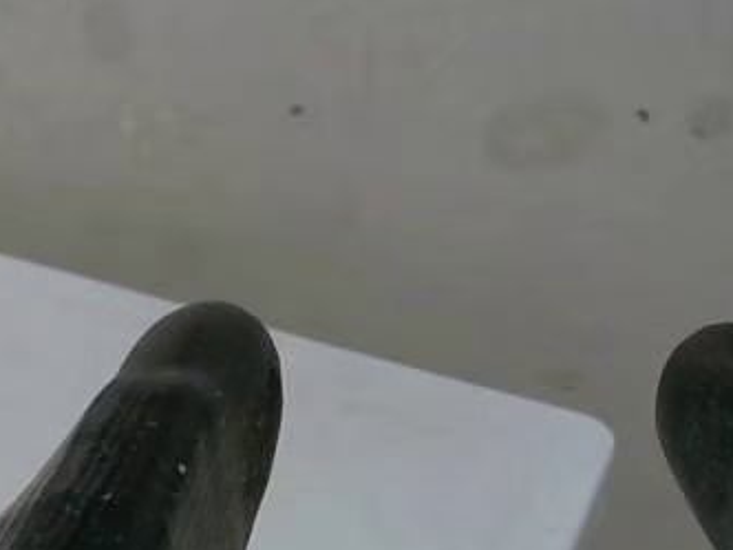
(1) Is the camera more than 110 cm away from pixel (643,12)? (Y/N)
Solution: N.
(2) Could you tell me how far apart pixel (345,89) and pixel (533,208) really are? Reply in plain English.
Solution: In the real scene, pixel (345,89) and pixel (533,208) are separated by 15.6 cm, point to point.
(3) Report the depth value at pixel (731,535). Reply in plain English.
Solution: Along the camera's viewing axis, pixel (731,535) is 8.8 cm out.
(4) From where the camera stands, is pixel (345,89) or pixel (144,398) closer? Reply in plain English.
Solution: Out of pixel (345,89) and pixel (144,398), closest to the camera is pixel (144,398).
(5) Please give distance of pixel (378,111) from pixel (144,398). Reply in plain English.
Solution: Going straight from pixel (378,111) to pixel (144,398) covers 56.6 cm.
